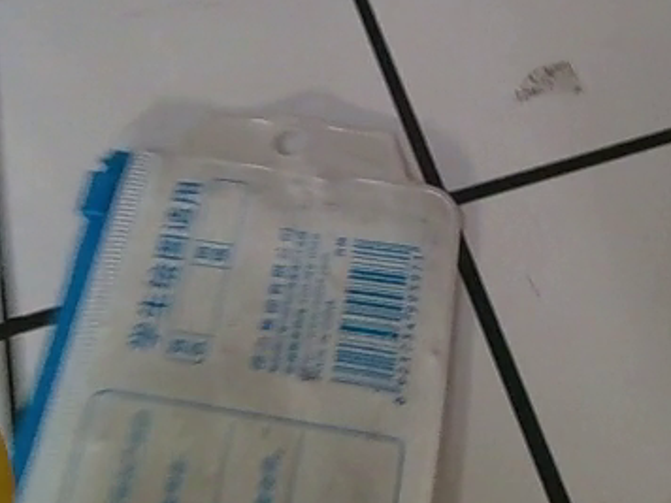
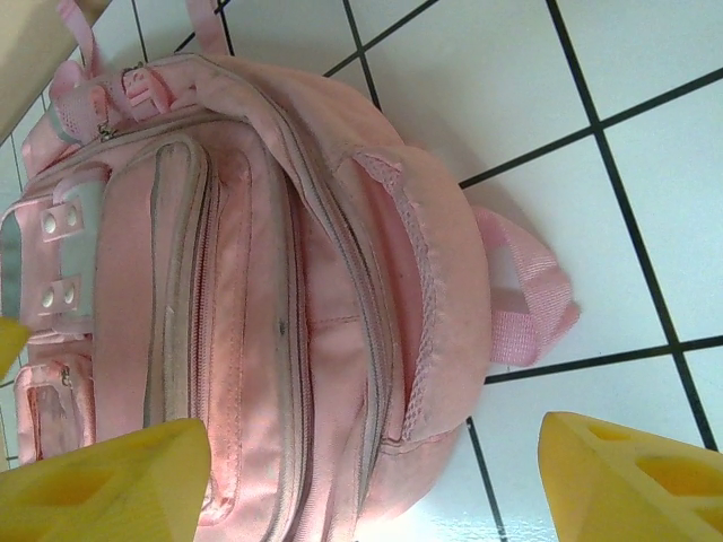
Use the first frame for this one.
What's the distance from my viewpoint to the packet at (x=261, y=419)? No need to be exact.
About 15 cm.

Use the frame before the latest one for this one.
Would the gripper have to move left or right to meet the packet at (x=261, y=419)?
Left for the packet at (x=261, y=419).

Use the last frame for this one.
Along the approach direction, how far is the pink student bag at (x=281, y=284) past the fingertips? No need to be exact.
12 cm more.

